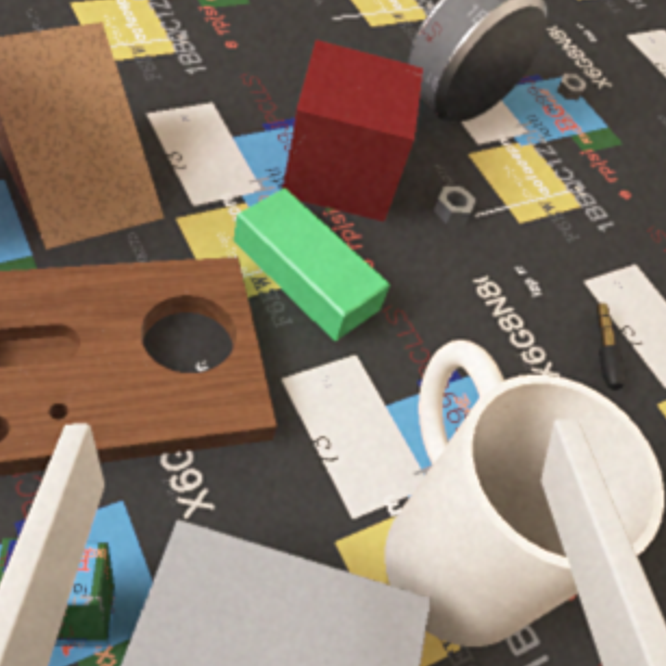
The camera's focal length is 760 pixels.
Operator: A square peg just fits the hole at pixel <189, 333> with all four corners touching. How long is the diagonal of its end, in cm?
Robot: 4 centimetres
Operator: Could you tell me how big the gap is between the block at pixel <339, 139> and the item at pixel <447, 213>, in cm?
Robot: 3 centimetres
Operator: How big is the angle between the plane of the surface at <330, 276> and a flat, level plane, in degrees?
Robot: 0 degrees
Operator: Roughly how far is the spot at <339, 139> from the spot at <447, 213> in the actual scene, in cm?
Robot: 8 centimetres
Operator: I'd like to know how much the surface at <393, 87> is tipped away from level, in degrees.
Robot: 0 degrees
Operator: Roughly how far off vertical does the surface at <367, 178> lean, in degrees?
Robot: 0 degrees
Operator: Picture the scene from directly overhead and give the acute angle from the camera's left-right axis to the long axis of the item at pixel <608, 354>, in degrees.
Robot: 86 degrees
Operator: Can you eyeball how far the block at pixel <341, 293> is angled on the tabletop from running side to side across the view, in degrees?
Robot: 46 degrees
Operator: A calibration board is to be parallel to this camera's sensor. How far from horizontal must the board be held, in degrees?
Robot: 37 degrees
